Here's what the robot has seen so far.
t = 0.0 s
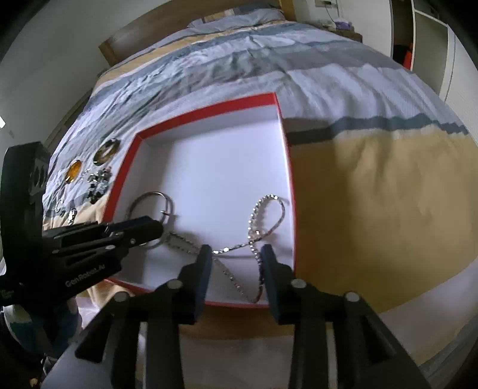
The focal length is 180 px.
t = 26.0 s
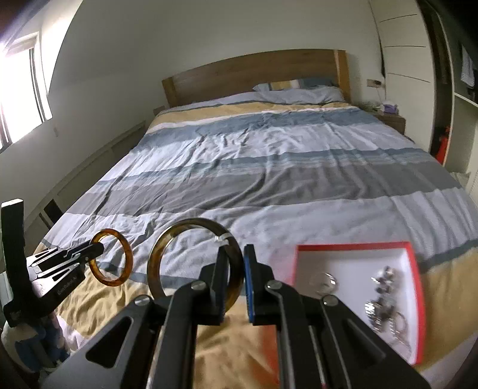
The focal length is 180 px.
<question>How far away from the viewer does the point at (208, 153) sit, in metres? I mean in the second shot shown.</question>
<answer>Approx. 0.710 meters.</answer>
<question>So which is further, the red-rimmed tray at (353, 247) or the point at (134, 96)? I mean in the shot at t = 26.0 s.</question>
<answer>The point at (134, 96).</answer>
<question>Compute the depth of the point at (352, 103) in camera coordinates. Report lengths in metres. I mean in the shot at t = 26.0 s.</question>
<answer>Approx. 1.377 meters.</answer>
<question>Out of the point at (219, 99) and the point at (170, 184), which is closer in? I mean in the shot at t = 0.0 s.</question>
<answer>The point at (170, 184).</answer>
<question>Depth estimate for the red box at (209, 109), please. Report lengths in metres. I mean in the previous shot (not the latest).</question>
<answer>Approx. 0.201 meters.</answer>
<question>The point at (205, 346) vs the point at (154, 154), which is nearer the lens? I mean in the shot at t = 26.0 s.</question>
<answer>The point at (205, 346).</answer>
